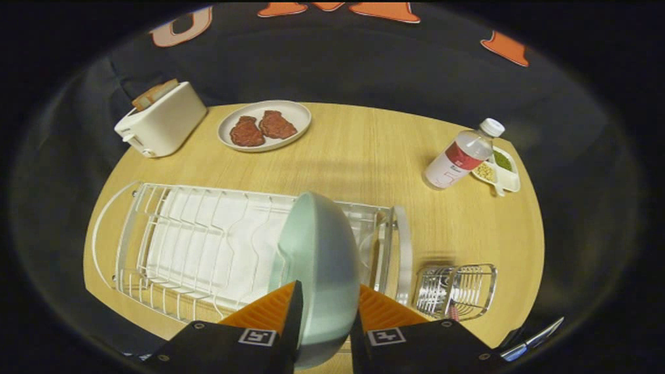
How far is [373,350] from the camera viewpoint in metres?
0.055

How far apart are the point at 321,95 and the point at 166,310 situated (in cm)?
63.6

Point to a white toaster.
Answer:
[161, 128]

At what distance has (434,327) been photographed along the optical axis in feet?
0.212

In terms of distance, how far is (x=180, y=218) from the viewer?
31.3cm

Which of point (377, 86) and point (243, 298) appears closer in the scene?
point (243, 298)

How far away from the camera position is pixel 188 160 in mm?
379

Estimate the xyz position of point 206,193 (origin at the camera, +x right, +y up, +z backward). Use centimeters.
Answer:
(-22.5, -0.8, -33.8)

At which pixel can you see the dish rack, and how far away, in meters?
(200,242), 0.297 meters

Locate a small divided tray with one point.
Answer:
(509,178)

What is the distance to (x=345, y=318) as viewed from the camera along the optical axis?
8.4cm

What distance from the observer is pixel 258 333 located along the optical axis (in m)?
0.064

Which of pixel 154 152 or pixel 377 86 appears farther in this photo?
pixel 377 86

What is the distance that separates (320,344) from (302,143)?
371 millimetres

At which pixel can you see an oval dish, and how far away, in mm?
(292, 114), 423 mm

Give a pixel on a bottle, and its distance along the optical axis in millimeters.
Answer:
(461,156), 261 millimeters

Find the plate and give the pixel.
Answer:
[318, 262]

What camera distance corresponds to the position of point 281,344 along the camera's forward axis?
0.061 m

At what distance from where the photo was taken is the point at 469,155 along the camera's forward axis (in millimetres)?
252

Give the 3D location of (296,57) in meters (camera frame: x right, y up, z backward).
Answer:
(-0.073, 0.345, -0.401)

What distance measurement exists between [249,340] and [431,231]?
33.3cm

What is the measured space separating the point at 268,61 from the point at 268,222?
0.423 meters

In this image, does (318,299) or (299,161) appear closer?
(318,299)
